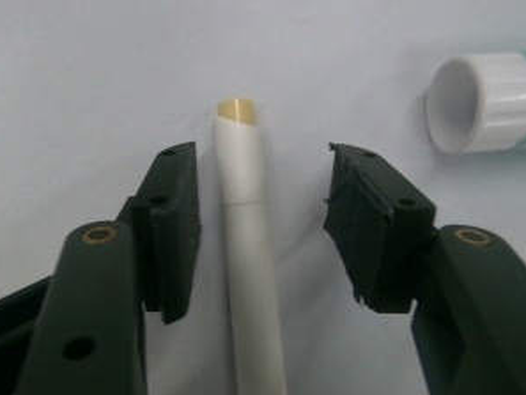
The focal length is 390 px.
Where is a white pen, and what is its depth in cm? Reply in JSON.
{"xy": [248, 266], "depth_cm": 10.0}
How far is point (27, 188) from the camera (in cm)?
10.7
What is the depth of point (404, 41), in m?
0.114
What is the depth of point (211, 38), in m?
0.111
